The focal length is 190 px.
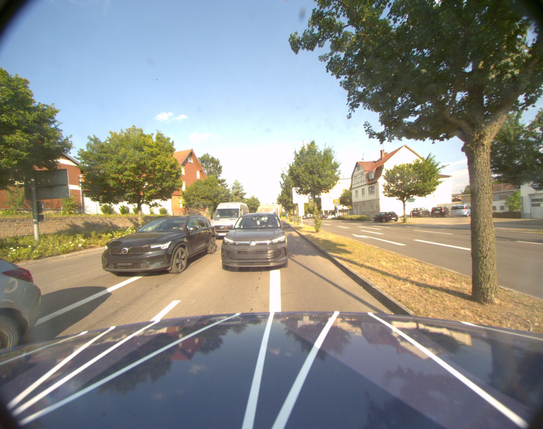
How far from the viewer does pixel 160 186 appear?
16198 mm

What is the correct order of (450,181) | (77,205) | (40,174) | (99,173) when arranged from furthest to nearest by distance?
(450,181), (77,205), (99,173), (40,174)

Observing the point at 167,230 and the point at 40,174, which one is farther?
the point at 40,174

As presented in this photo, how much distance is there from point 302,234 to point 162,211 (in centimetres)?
2506

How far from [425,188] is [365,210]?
19.9 meters

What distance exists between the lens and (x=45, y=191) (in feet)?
30.5

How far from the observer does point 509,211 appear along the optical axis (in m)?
33.2

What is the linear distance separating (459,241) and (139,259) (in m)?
13.6

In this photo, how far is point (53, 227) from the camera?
16.0 meters

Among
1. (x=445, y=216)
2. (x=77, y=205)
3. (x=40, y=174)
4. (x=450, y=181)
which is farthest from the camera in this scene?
(x=450, y=181)

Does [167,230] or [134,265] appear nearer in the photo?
[134,265]

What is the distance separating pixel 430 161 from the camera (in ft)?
66.2

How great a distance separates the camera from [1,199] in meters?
15.7

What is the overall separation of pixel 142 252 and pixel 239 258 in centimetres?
225

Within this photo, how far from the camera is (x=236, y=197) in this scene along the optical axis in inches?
2009

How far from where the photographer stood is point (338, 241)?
10110 mm

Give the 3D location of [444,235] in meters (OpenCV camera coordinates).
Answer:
(10.63, 1.19, 11.77)

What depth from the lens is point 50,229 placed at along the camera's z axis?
1577 cm

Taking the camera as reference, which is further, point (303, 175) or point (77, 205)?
point (77, 205)

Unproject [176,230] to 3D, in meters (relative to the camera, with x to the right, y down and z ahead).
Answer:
(-3.89, 0.55, 7.74)

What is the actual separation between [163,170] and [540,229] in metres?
26.1

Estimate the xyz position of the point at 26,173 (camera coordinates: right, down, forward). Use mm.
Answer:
(-10365, -1819, 8025)

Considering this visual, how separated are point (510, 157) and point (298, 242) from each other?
1367cm
